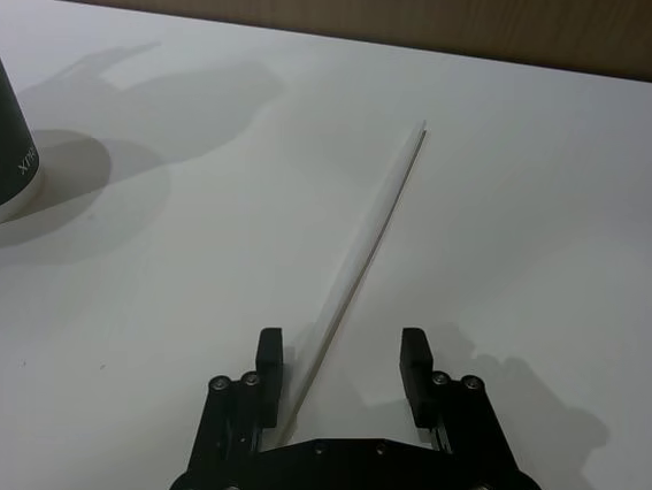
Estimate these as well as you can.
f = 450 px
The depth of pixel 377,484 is 10.2 cm.
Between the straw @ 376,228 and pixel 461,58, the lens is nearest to the straw @ 376,228.
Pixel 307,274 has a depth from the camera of 21.2 cm.
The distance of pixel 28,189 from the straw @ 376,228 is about 17.9 cm.
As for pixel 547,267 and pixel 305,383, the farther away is pixel 547,267.
